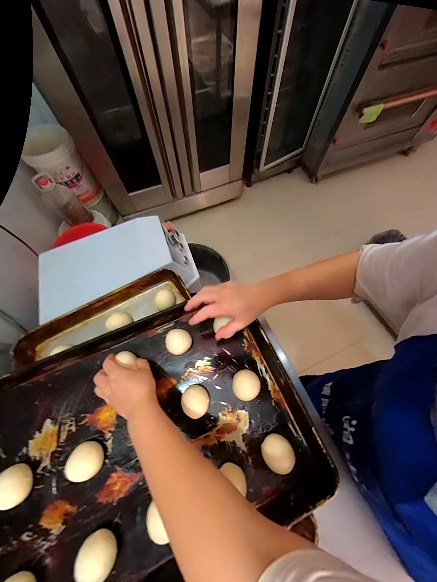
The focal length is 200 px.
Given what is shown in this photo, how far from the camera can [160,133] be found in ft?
3.798

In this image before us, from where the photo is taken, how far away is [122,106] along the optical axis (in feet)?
3.356

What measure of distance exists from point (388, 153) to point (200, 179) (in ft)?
6.028

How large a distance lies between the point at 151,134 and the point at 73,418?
54.18 inches

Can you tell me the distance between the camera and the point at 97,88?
95.6 centimetres

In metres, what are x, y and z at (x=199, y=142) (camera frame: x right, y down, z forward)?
(-0.129, -0.984, 1.317)

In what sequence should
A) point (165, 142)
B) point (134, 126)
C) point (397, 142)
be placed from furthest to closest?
point (397, 142)
point (165, 142)
point (134, 126)

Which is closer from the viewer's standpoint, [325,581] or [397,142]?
[325,581]

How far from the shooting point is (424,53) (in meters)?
1.151

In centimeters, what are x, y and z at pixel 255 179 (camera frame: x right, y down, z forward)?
(32.8, -97.9, 174.1)

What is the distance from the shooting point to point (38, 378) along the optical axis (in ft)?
1.372

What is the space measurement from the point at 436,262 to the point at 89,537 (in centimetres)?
62.9

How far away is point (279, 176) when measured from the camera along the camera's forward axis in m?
1.805

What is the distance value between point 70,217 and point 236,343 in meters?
1.393

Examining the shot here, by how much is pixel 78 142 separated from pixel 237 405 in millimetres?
1526

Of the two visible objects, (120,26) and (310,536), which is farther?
(120,26)

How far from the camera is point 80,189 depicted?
4.548ft

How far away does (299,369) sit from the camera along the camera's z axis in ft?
4.541

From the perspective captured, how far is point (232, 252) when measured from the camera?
225.9 centimetres

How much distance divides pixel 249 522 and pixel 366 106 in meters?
2.037

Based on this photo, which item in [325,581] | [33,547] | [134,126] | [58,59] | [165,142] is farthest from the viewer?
[165,142]

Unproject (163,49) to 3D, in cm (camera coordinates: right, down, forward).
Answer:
(-25.6, -112.7, 92.8)

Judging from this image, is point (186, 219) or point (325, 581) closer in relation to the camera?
point (325, 581)
